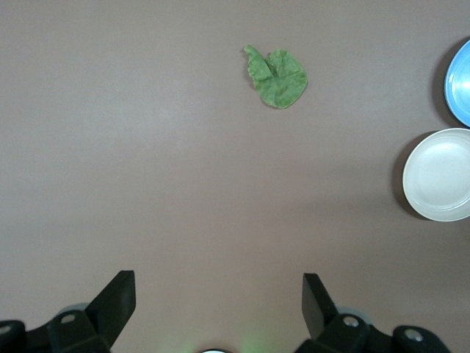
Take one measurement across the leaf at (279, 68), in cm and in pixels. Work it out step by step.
Physical size ~ 9.9 cm
Opposite edges: (254, 85), (294, 58)
Apparent size = sqrt((294 - 254)**2 + (85 - 58)**2) = 48 px
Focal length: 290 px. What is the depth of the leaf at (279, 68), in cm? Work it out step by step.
Depth = focal length * physical size / apparent size = 290 * 9.9 / 48 = 59.8 cm
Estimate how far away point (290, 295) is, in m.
0.67
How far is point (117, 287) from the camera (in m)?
0.13
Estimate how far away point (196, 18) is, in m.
0.58
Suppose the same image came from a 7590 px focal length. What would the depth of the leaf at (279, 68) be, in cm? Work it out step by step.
Depth = focal length * physical size / apparent size = 7590 * 9.9 / 48 = 1565.4 cm
